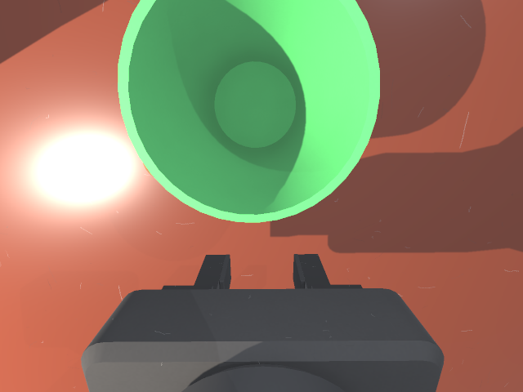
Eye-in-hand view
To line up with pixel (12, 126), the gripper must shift left.
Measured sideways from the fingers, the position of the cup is 0.8 cm to the left.
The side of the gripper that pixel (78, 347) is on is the left.
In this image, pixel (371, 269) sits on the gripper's right.
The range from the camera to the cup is 14.7 cm.
